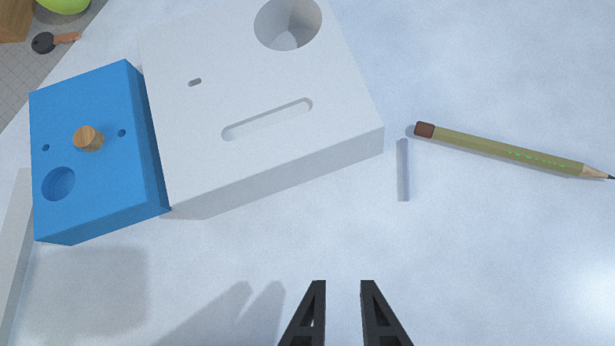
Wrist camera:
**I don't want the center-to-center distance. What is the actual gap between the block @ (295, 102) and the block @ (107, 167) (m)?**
0.016

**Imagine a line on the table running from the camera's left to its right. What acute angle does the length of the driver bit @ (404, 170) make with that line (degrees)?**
87

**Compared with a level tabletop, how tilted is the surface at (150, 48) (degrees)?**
0

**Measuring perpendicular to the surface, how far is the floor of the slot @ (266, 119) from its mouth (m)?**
0.004

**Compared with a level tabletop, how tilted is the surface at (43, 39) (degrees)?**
0

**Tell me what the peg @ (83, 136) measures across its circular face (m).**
0.014

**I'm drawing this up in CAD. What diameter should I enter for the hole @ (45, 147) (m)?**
0.005

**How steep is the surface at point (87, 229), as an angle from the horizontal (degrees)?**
90

